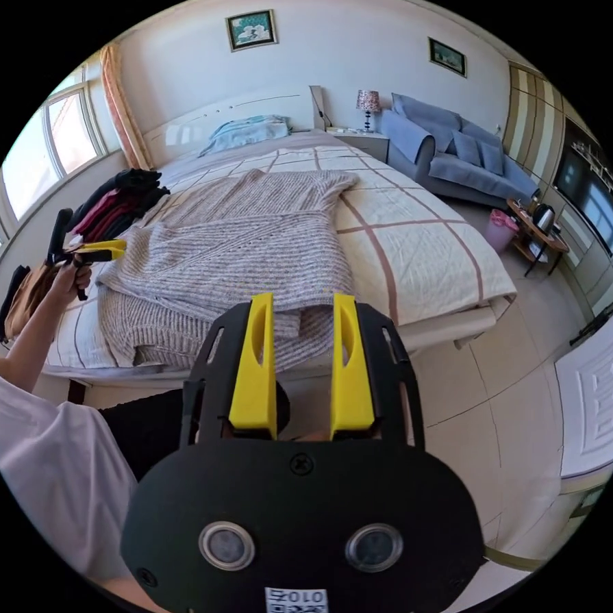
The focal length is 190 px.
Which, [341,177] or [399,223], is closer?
[399,223]

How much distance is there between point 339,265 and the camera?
9.25 inches

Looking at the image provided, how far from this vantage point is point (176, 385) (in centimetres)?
33.7

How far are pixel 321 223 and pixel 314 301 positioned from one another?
0.13m

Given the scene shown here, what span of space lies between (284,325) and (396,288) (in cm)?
16.4

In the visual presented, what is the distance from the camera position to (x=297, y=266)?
0.786 feet

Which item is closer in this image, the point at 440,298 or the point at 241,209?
the point at 440,298

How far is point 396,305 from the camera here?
10.17 inches

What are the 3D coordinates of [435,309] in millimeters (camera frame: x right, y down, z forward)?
(202, 2, 258)

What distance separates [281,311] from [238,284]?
0.223 ft

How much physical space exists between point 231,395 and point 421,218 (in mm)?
427

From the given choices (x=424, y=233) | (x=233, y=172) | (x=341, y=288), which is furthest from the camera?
(x=233, y=172)

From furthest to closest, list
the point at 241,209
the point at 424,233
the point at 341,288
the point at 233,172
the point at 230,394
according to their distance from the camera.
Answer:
1. the point at 233,172
2. the point at 241,209
3. the point at 424,233
4. the point at 341,288
5. the point at 230,394

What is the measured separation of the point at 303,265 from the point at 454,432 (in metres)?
0.89

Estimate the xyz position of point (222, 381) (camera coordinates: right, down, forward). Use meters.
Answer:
(-0.034, 0.029, 0.068)

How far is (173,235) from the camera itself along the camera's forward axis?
304 millimetres

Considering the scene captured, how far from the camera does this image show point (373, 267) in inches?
10.40

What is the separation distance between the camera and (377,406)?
0.199ft

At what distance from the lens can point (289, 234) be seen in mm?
264

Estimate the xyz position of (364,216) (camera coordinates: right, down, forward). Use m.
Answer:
(0.110, -0.173, 0.338)

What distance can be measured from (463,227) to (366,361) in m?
0.43

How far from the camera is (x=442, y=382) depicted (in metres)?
0.67

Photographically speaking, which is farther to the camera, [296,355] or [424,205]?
[424,205]
